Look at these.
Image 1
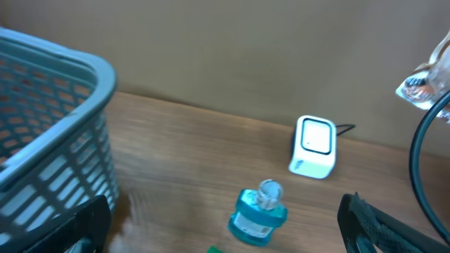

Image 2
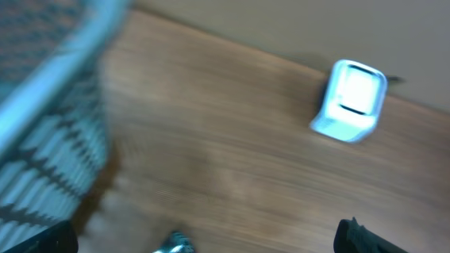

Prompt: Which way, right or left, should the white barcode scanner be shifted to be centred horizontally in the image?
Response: Left.

